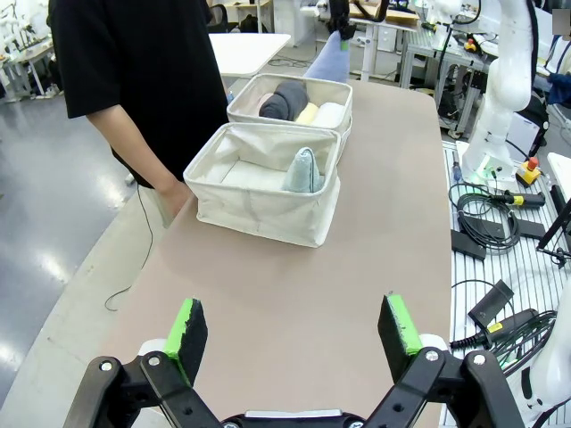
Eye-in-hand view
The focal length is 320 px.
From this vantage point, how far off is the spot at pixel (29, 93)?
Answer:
359.9 cm
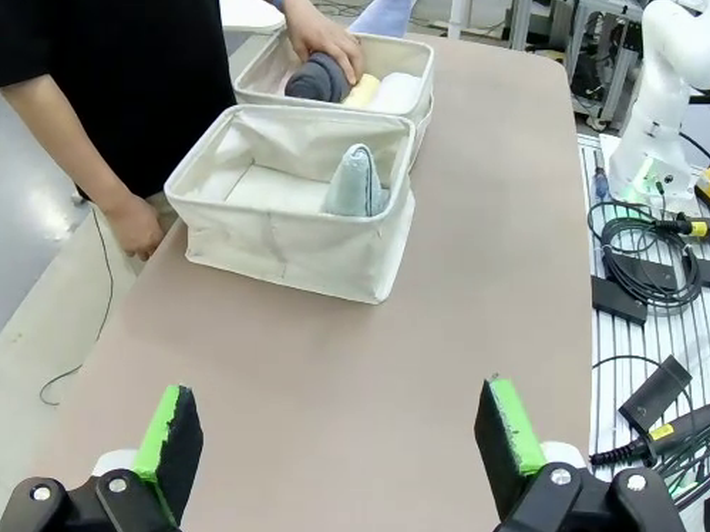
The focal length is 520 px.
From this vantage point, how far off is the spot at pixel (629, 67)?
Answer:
228.5 cm
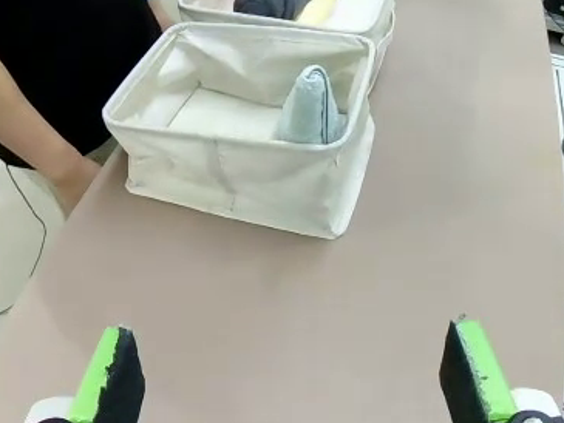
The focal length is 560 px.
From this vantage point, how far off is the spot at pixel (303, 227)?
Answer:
63.1 cm
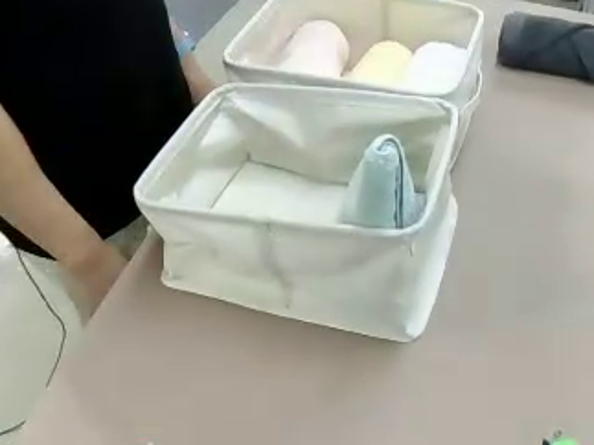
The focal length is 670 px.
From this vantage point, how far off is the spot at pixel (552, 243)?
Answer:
69.5 cm
